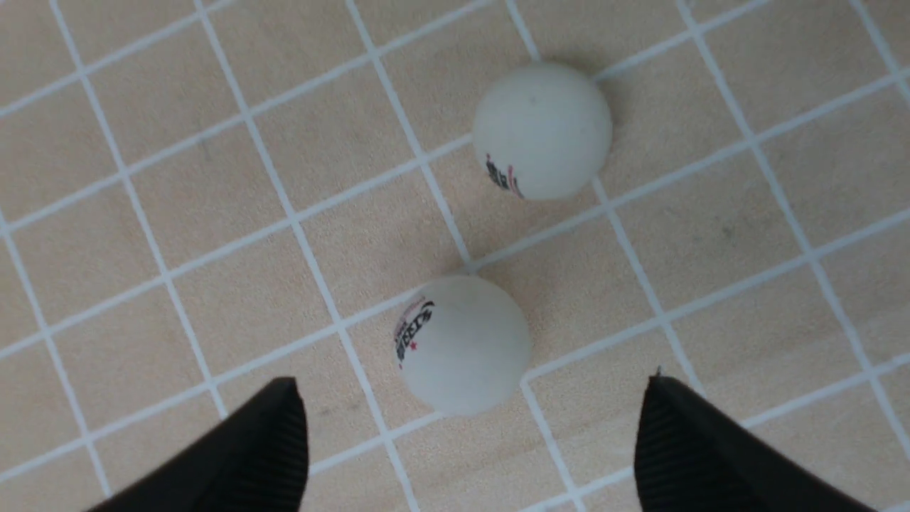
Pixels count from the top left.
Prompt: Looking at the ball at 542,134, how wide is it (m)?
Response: Best guess: 0.038 meters.

